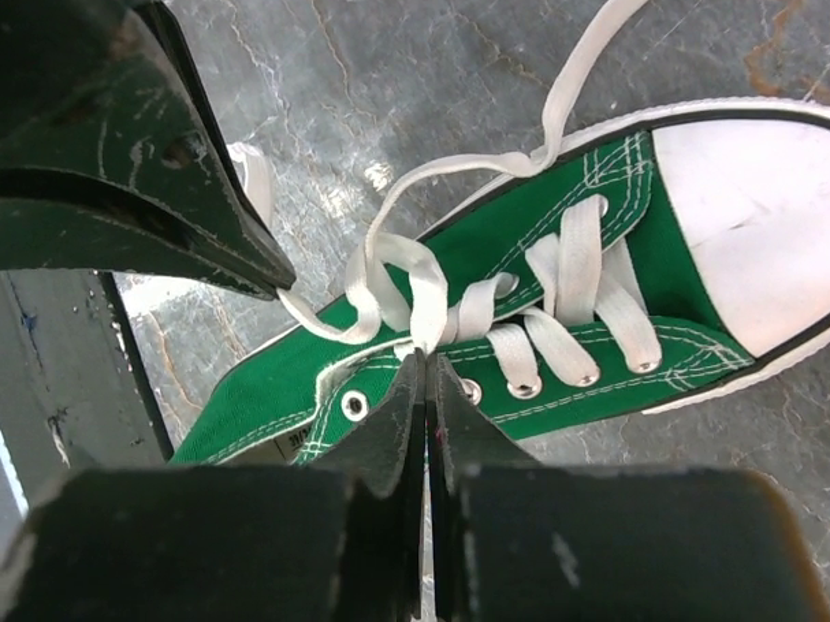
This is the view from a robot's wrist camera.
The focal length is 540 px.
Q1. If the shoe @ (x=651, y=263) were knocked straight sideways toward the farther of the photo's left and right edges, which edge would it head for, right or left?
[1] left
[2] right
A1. [1] left

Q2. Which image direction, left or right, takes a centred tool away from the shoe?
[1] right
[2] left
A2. [2] left

